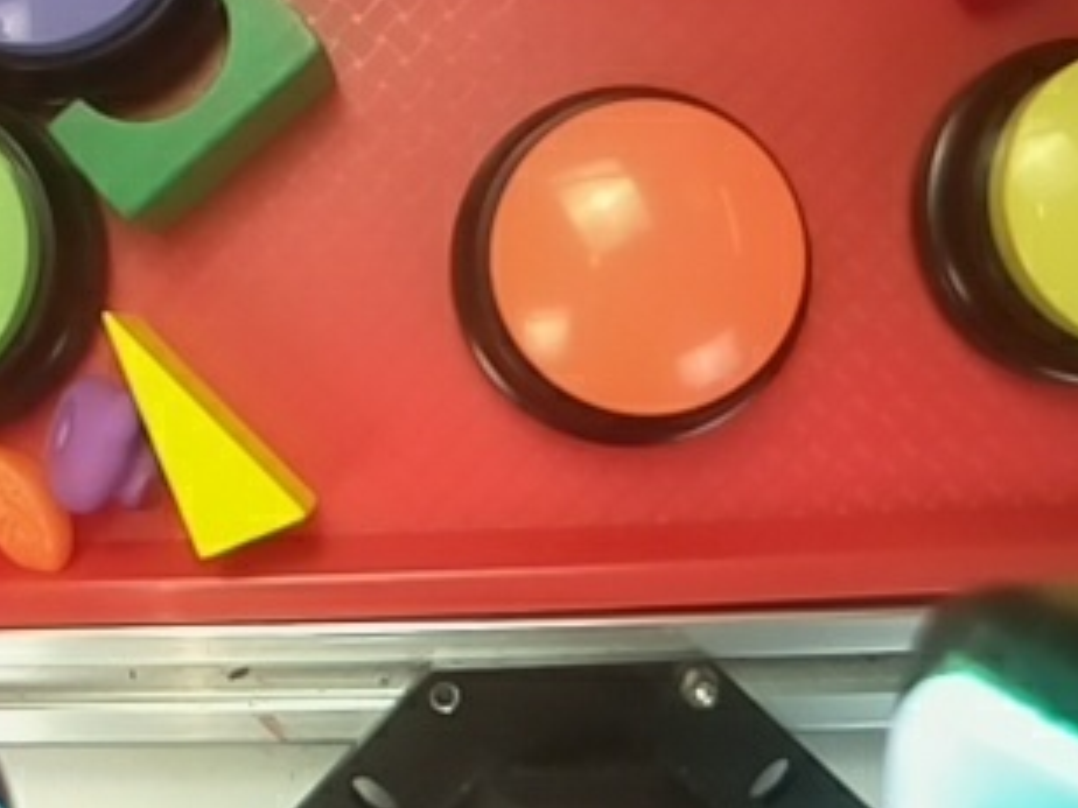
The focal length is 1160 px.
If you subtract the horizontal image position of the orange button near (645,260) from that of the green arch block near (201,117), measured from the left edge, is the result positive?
no
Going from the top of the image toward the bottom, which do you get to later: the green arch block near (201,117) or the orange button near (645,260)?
the orange button
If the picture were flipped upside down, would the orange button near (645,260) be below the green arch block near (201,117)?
no
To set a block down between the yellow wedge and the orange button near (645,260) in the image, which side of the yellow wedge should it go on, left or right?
right
